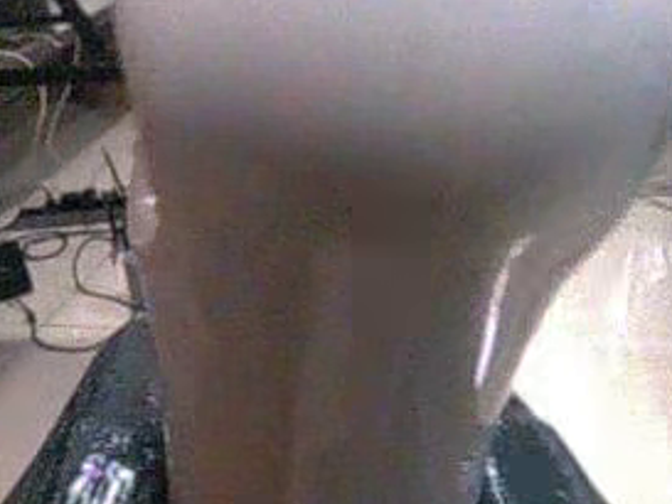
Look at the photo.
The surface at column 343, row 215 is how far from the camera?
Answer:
Judging by eye, the surface at column 343, row 215 is 2.4 in from the camera.
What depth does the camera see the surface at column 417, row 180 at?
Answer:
The range from the camera to the surface at column 417, row 180 is 2.3 in.
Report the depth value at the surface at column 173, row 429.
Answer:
The distance from the camera to the surface at column 173, row 429 is 2.3 in.
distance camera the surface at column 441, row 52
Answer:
The surface at column 441, row 52 lies at roughly 2.2 in from the camera.
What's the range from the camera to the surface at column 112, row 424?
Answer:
Seen from the camera, the surface at column 112, row 424 lies at a depth of 2.8 in.
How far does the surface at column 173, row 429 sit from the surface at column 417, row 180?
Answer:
The distance of the surface at column 417, row 180 from the surface at column 173, row 429 is about 0.8 in.
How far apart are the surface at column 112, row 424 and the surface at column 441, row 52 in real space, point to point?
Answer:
The real-world distance between the surface at column 112, row 424 and the surface at column 441, row 52 is approximately 1.4 in.
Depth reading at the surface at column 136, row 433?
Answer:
The surface at column 136, row 433 is at a depth of 2.7 in.
